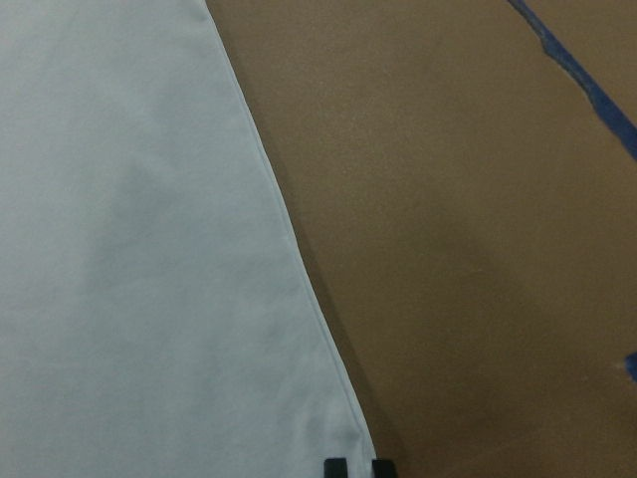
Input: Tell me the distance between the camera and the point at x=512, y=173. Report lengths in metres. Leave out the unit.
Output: 0.206
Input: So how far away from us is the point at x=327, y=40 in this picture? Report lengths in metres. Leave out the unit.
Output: 0.253
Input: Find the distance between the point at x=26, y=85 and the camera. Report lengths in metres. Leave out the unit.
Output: 0.273
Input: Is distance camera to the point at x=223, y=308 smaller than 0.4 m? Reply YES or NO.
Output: YES
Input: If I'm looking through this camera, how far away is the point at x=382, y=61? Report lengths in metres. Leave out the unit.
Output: 0.242
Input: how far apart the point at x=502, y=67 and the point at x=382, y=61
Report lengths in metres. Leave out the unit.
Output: 0.060
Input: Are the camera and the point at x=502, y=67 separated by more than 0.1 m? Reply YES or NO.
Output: YES
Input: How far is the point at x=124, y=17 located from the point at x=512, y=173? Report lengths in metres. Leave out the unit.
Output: 0.246
